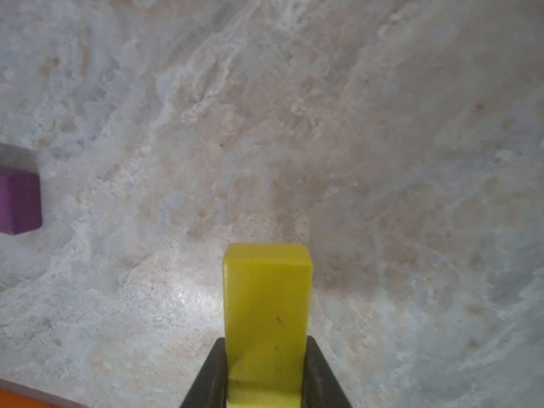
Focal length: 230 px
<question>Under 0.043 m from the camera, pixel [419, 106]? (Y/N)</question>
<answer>N</answer>
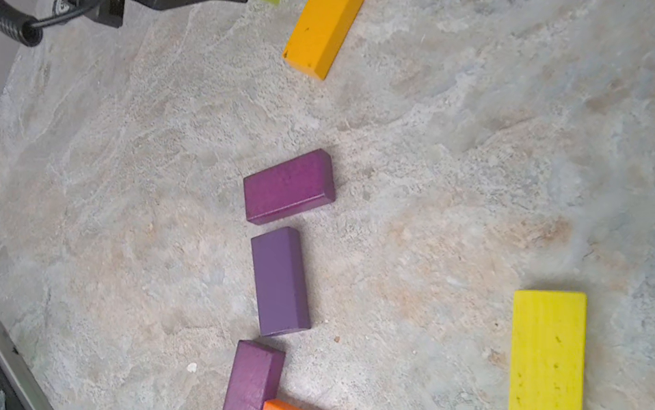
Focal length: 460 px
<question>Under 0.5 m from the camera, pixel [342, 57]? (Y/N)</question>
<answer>Y</answer>
